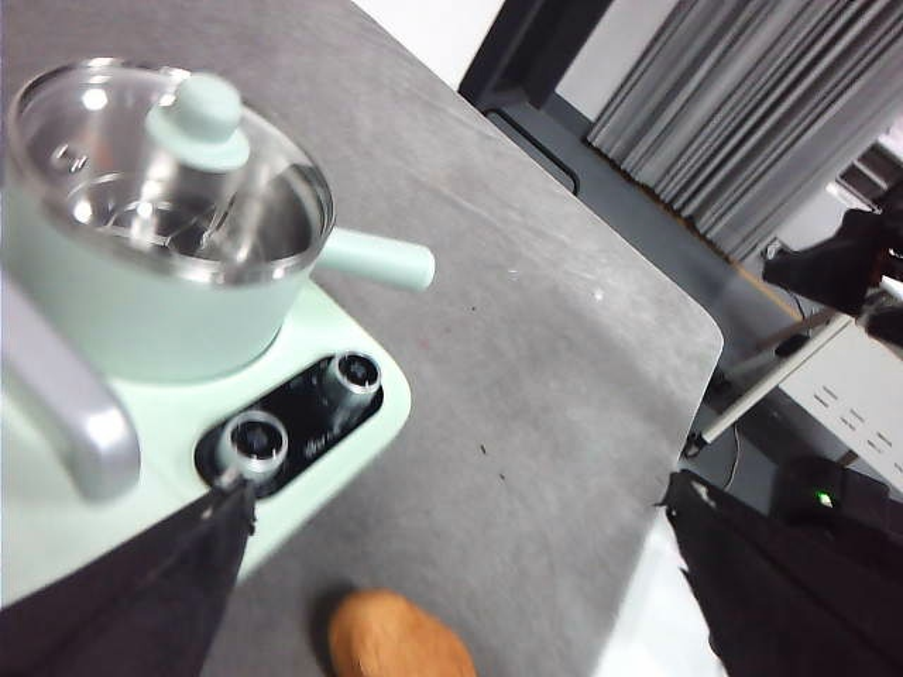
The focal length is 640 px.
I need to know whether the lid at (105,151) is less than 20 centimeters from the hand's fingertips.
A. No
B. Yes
A. No
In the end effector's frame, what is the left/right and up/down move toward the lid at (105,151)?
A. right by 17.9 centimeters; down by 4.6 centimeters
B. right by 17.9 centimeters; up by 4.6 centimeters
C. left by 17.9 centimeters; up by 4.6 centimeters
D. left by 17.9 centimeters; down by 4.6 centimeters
C. left by 17.9 centimeters; up by 4.6 centimeters
